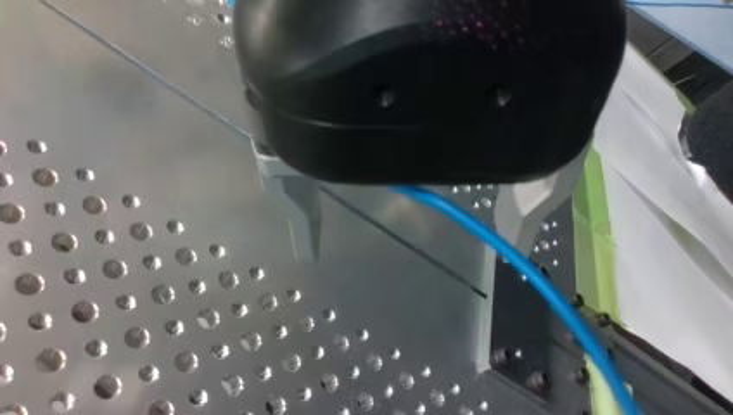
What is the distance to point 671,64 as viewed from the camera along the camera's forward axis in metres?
1.34

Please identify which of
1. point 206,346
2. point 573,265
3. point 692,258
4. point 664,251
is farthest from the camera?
point 692,258

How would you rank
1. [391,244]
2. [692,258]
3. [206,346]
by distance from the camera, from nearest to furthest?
[206,346]
[391,244]
[692,258]

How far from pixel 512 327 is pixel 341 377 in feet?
0.42

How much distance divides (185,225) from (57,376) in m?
0.08

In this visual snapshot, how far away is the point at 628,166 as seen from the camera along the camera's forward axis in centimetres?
58.9

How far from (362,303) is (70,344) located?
0.426ft

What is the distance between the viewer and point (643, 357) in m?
0.41

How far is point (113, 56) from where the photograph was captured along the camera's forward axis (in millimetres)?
248

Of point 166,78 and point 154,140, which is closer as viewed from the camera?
point 154,140

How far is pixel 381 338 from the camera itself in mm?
261

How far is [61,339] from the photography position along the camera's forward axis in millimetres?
179

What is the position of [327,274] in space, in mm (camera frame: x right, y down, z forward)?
(-22, 25, 261)

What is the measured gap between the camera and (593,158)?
536 mm

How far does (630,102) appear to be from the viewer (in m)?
0.74

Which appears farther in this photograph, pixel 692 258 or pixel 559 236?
pixel 692 258

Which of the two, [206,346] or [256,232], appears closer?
[206,346]

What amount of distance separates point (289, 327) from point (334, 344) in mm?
24

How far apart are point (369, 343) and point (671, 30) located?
0.87 m

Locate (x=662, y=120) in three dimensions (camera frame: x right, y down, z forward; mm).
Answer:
(462, -165, 840)

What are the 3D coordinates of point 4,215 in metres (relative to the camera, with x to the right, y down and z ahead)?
(-0.131, -0.003, 0.187)

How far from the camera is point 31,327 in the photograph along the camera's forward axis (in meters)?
0.18

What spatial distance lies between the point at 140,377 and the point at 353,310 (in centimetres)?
10.3
